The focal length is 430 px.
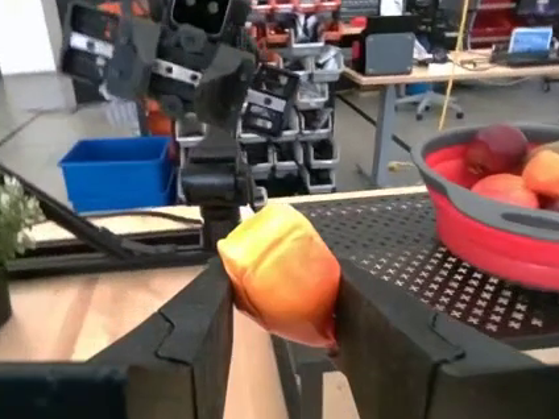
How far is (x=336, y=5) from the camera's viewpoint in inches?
80.98

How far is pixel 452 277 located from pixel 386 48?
197.7cm

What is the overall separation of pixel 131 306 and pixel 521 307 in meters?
0.41

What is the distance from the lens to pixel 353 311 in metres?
0.09

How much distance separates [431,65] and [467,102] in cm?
262.7

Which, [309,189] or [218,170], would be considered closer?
[218,170]

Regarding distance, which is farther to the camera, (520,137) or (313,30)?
(313,30)

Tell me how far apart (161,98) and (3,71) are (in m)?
5.70

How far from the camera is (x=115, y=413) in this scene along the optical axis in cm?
3.4

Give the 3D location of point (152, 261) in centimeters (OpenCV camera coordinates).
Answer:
(-17.8, 7.3, 58.0)

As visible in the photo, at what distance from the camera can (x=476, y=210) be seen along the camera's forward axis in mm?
280

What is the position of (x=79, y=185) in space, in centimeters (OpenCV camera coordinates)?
(-103.7, -12.6, 210.6)

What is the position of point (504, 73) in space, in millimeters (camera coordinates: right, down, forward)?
(1090, -668, 2163)

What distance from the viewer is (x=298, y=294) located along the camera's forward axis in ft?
0.30

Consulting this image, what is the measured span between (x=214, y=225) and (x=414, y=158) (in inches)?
12.23

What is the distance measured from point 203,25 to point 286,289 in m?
0.30

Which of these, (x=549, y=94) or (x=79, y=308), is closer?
(x=79, y=308)

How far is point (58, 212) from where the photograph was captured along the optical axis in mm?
521

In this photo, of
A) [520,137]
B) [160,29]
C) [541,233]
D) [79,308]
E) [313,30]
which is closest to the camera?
[541,233]

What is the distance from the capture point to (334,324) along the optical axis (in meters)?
0.10

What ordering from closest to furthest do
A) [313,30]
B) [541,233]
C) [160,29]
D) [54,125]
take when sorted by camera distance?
[541,233]
[160,29]
[313,30]
[54,125]

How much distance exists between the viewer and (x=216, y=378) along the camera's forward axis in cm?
7.7

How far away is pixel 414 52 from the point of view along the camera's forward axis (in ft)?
7.45
